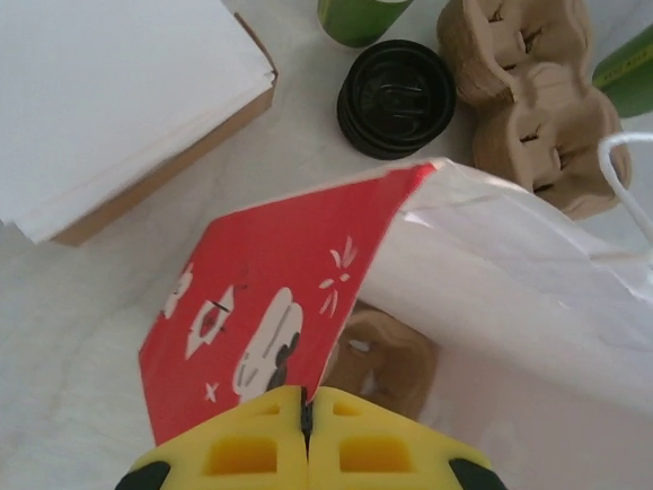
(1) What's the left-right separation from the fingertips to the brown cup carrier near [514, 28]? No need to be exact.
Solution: Right 19 cm
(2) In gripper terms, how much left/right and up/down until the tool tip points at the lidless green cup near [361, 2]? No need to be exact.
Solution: Right 4 cm and up 9 cm
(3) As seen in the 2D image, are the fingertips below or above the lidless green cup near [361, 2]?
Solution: Below
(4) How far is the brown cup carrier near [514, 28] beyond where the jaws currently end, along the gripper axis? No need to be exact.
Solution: 36 cm
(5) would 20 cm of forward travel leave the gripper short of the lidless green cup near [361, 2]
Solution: Yes
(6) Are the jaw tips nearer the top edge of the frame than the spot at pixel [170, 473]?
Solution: Yes
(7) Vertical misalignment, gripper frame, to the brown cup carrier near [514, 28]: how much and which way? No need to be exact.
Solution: Up 7 cm
